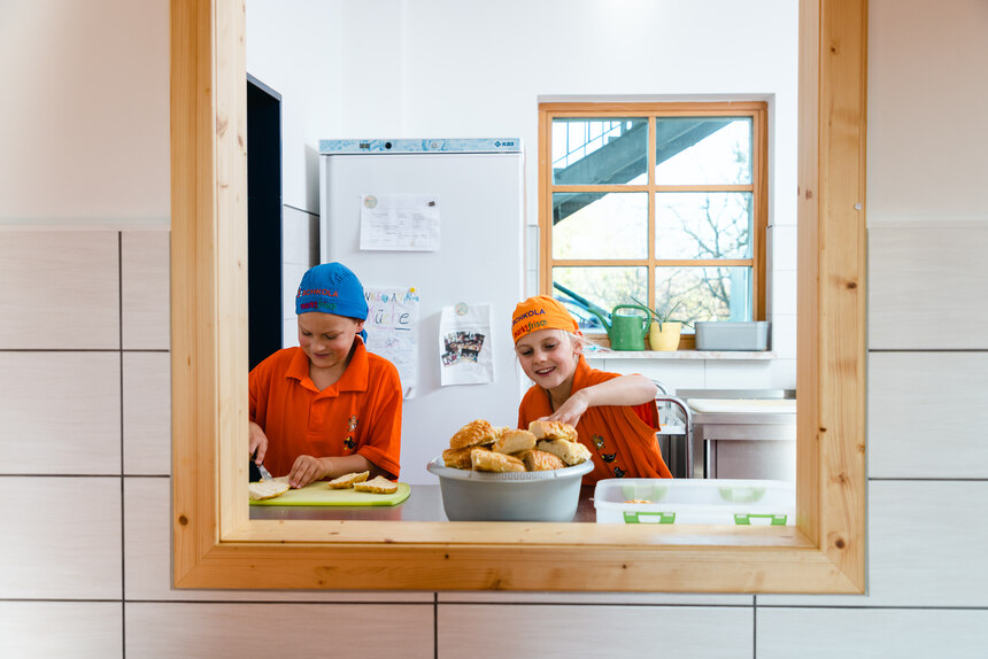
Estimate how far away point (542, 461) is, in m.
1.130
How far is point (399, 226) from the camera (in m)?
2.490
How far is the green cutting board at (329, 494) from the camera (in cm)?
132.7
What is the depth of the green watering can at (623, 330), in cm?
317.0
